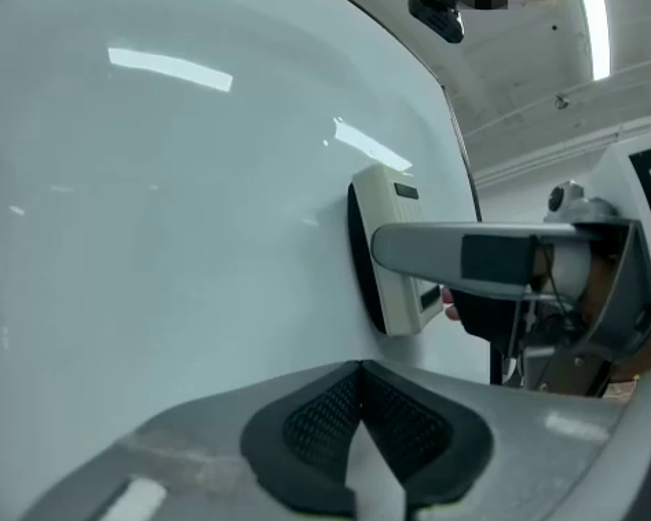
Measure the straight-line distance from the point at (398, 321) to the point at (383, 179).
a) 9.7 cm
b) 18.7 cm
a)
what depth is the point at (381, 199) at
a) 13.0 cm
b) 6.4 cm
a)
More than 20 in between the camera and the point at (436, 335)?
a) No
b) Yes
a)
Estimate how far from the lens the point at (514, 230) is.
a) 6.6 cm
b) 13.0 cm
a)
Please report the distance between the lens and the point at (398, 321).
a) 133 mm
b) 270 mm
a)
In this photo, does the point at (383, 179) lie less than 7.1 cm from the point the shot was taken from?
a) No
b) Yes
a)
